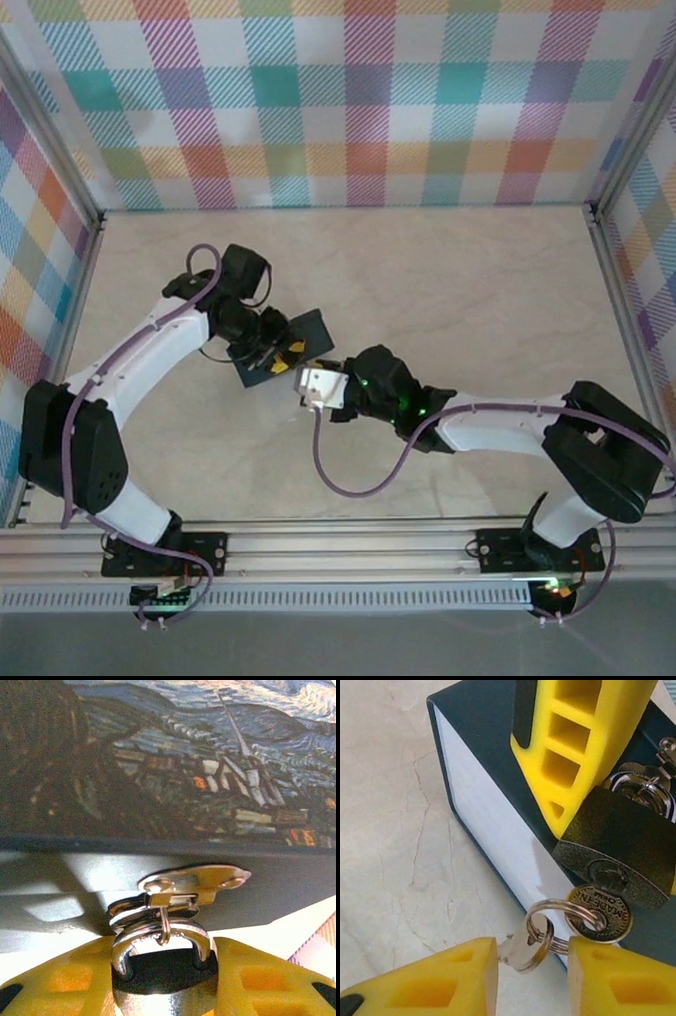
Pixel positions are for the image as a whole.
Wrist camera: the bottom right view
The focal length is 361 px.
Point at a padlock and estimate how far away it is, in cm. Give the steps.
Position in the image: (621, 845)
Opposite edges: (572, 821), (675, 874)
Size in pixels = √((675 − 572)² + (874 − 821)²) = 116 px
Physical size ≈ 3.0 cm
Depth = focal length × physical size ÷ size in pixels = 361 × 3.0 ÷ 116 = 9.3 cm
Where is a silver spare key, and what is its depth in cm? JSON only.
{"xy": [524, 952], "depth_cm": 10.6}
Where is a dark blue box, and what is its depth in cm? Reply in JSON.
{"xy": [476, 772], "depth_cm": 14.5}
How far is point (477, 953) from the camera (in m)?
0.080
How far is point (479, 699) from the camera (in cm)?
14.1
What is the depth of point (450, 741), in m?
0.151
